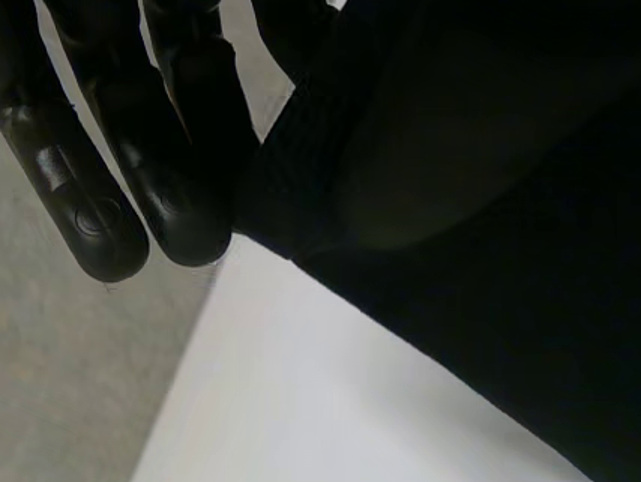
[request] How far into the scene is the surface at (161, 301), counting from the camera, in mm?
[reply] It's 599 mm away.
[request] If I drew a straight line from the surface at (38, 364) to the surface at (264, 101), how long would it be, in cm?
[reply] It's about 35.7 cm.
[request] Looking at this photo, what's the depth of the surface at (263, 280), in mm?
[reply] 521 mm, roughly.
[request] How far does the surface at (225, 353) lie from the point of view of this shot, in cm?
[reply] Maybe 52.6 cm.
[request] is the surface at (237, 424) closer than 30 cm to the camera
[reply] no
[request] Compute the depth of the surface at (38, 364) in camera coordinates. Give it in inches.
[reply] Close to 21.6 in.
